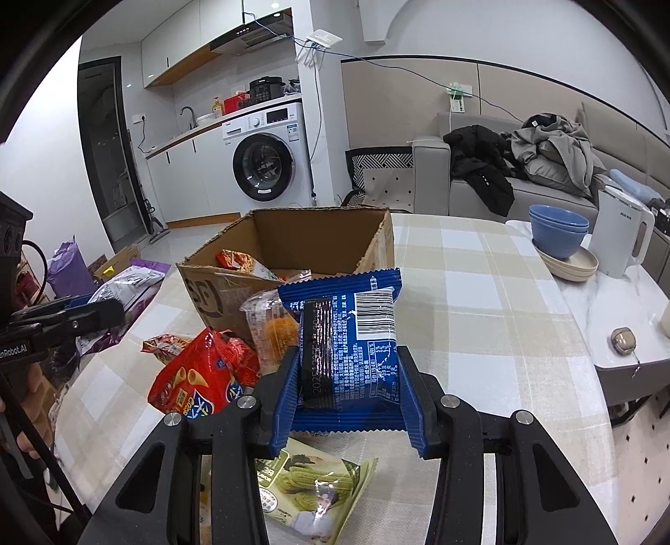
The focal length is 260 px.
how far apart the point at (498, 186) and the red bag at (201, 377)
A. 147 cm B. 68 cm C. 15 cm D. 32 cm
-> A
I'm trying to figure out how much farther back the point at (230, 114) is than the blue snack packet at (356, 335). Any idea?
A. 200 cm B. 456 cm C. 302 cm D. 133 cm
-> D
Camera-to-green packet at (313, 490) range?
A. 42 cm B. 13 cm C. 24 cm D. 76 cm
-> B
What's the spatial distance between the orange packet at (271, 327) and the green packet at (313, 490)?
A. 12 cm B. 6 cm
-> A
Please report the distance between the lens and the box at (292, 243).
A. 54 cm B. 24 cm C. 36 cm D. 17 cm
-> C
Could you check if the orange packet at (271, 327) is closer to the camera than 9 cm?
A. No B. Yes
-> A
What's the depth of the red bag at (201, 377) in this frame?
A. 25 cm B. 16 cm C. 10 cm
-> B
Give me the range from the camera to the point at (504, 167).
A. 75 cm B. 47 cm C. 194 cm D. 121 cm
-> D
